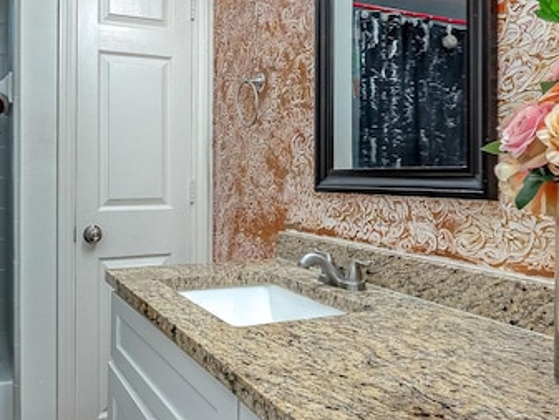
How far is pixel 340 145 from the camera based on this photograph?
4.84 ft

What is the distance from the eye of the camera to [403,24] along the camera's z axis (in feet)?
4.17

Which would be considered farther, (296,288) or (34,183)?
(34,183)

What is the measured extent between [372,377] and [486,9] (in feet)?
2.42

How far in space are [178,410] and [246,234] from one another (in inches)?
39.9

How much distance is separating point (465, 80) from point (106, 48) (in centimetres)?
141

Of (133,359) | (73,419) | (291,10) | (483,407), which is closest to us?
(483,407)

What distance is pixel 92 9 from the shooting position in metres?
1.95

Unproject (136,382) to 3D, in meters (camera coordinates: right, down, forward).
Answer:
(-0.33, 0.39, 1.21)

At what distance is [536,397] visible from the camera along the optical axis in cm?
72

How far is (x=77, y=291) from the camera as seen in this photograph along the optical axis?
200cm

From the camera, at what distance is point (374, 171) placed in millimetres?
1360

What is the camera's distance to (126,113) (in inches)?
80.9

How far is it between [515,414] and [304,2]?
1.29 m

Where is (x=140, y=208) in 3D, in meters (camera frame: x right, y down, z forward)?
(-0.57, -0.01, 2.11)

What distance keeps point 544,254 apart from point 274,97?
1023 mm

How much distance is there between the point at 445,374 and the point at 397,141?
65 cm

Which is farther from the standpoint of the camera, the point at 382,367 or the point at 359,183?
the point at 359,183

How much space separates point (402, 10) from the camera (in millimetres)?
1277

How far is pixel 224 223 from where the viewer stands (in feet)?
7.03

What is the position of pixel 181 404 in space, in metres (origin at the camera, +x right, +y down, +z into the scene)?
(-0.18, 0.35, 0.98)

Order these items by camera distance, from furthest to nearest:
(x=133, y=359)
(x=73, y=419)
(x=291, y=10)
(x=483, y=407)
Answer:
(x=73, y=419) → (x=291, y=10) → (x=133, y=359) → (x=483, y=407)

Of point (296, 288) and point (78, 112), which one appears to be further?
point (78, 112)
